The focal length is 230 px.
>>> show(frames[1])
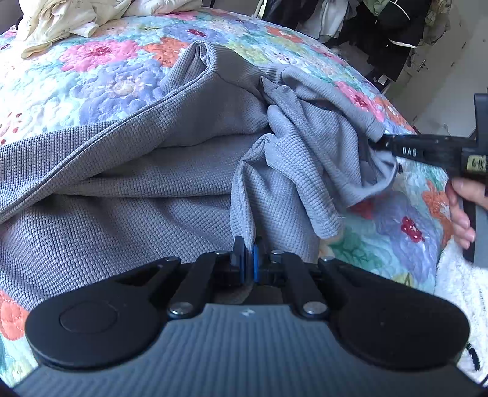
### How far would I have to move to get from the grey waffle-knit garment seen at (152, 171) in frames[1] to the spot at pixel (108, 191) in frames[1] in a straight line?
Looks like 3.8 cm.

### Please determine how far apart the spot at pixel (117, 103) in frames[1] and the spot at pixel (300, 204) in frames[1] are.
I get 22.3 cm.

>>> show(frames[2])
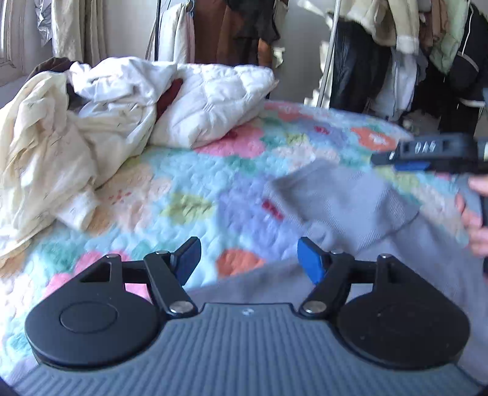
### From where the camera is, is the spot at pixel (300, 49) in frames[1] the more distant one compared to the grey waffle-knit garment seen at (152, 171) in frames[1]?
yes

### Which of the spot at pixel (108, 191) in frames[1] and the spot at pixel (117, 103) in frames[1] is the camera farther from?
The spot at pixel (117, 103) in frames[1].

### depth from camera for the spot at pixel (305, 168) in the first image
It's roughly 16.9 cm from the lens.

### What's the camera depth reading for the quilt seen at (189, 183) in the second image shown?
Looks like 31.7 cm.

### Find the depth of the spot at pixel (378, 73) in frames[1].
Maybe 156.7 cm.

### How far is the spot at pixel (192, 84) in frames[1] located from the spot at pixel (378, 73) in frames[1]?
The distance is about 205.5 cm.

